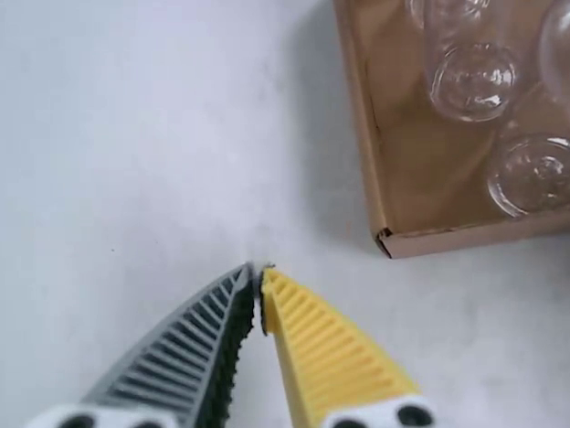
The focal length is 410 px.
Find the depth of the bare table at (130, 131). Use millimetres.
240 millimetres

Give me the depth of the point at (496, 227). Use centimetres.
14 centimetres

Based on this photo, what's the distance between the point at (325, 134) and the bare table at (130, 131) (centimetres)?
12 centimetres

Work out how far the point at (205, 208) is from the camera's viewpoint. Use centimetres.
21 centimetres

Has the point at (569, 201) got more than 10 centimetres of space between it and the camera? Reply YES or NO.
YES

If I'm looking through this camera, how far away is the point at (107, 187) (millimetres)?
235 millimetres

